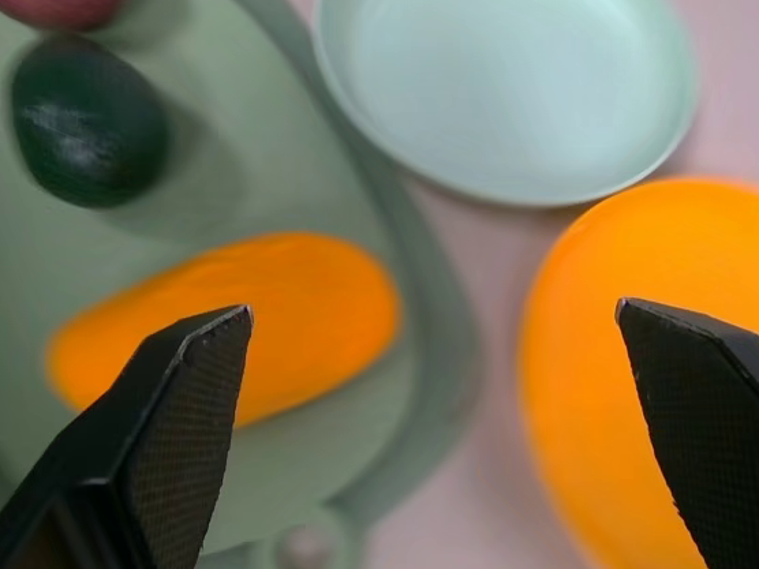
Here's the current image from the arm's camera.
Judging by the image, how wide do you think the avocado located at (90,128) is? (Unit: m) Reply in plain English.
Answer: The true width of the avocado located at (90,128) is 0.063 m.
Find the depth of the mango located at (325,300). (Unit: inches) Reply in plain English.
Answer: In this image, the depth of the mango located at (325,300) is roughly 6.8 in.
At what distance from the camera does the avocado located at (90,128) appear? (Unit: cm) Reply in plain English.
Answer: The camera sees the avocado located at (90,128) at a depth of 18.9 cm.
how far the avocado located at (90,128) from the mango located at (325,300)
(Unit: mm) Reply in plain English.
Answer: The straight-line distance between the avocado located at (90,128) and the mango located at (325,300) is 106 mm.
